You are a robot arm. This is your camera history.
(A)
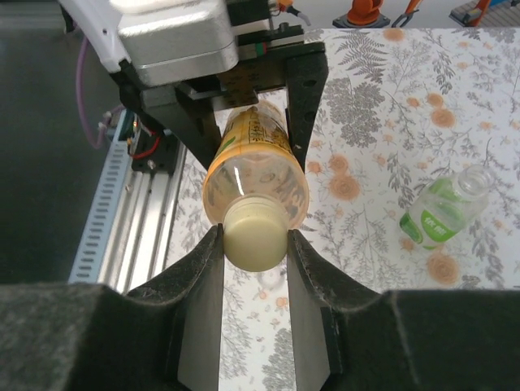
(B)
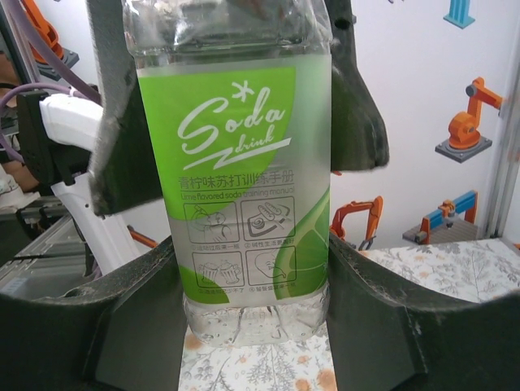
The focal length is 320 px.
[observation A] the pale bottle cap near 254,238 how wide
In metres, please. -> Something like 0.027 meters.
